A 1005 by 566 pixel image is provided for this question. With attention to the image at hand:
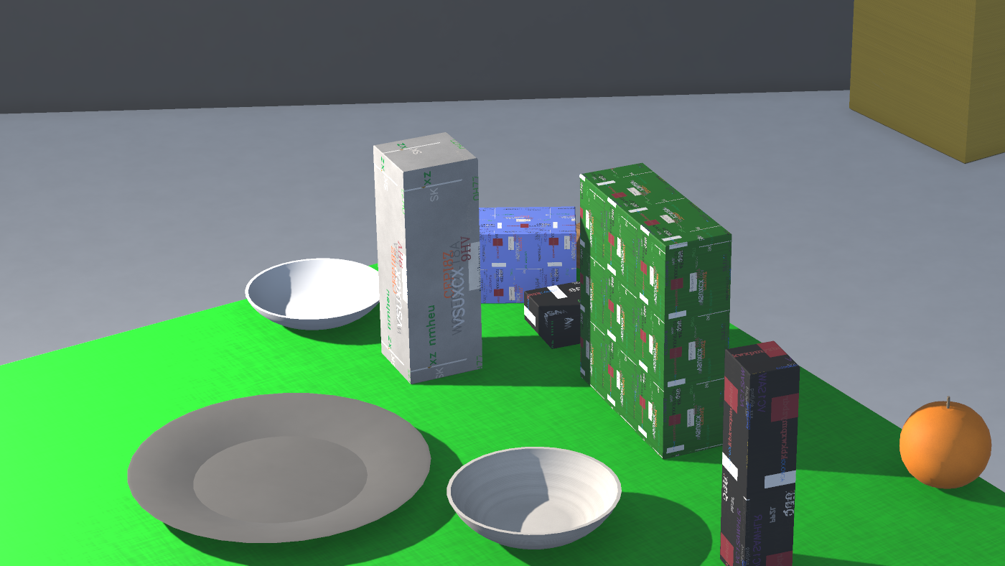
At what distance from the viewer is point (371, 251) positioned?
461.4cm

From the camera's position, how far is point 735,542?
1917mm

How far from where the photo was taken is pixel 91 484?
2.076 meters

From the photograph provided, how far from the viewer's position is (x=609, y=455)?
82.95 inches

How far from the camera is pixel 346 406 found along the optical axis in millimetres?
2159

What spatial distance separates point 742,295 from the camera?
14.506 ft

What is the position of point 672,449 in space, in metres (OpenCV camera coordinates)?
(0.143, 0.139, 2.097)

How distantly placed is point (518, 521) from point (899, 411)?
6.943 feet

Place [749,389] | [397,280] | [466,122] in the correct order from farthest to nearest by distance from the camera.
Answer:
1. [466,122]
2. [397,280]
3. [749,389]

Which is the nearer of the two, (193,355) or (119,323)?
(193,355)

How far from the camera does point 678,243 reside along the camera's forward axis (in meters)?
2.018

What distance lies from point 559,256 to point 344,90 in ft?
9.758

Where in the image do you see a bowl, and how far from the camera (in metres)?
[534,495], 2.037 metres

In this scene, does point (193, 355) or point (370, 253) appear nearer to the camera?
point (193, 355)

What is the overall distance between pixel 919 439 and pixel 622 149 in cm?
304.6

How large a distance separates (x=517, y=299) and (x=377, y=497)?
0.395 meters

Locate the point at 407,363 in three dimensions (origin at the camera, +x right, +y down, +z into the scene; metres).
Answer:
(-0.084, 0.071, 2.224)

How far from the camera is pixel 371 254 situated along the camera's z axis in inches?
181.19
